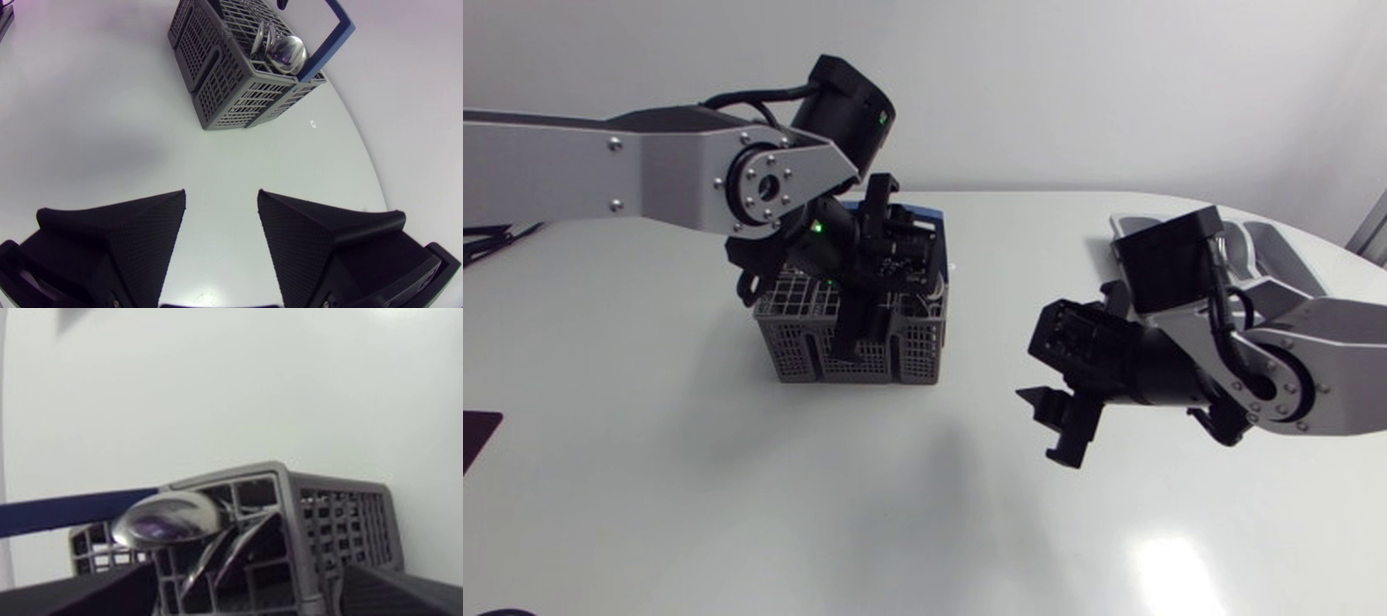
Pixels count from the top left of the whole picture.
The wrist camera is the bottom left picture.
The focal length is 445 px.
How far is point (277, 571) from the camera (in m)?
0.157
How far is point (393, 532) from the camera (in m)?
0.239
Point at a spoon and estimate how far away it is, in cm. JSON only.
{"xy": [165, 516], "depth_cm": 15.5}
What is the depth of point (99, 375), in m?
0.436
